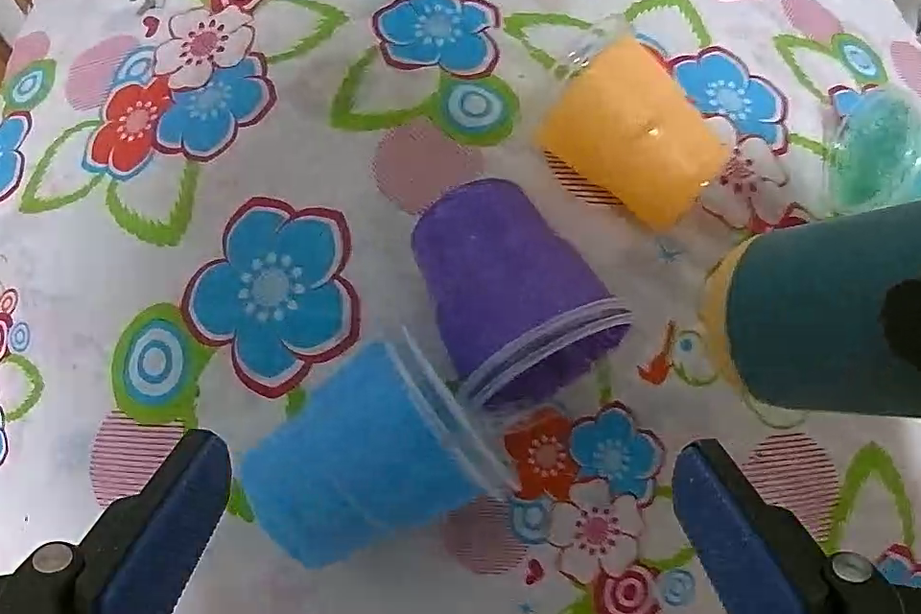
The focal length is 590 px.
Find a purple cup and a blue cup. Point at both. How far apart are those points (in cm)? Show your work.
Purple cup: at (509, 291), depth ≈ 19.4 cm
Blue cup: at (356, 459), depth ≈ 17.6 cm
Difference across the image ≈ 7.1 cm
Depth difference = 19.4 − 17.6 = 1.8 cm
Distance = √(difference across the image² + depth difference²) = √(7.1² + 1.8²) = 7.3 cm
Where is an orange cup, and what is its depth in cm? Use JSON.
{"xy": [634, 142], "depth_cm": 23.0}
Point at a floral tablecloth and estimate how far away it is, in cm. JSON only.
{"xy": [289, 65], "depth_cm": 31.8}
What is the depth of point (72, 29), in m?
0.348
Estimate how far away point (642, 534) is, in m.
0.218
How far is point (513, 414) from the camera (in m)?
0.239
